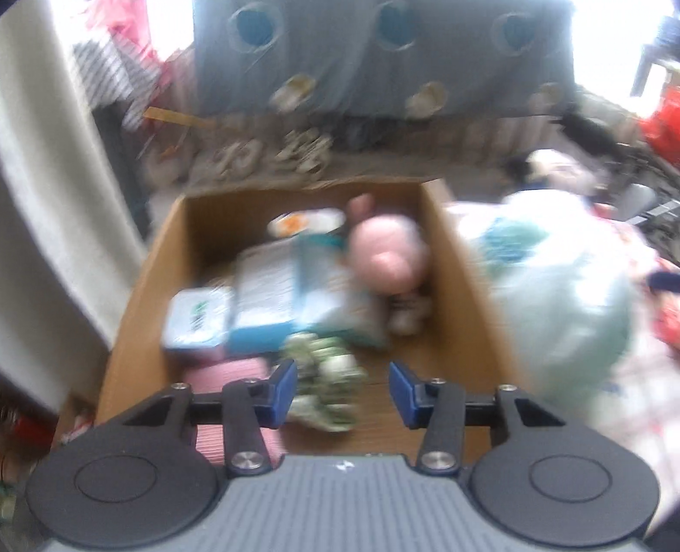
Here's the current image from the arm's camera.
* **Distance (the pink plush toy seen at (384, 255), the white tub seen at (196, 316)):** 0.18 m
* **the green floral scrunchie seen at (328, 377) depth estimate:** 0.24 m
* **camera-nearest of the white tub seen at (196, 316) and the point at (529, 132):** The white tub seen at (196, 316)
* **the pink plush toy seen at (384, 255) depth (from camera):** 0.29 m
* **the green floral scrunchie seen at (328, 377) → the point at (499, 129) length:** 1.66 m
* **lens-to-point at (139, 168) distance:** 0.94 m
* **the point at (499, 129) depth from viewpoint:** 1.41 m
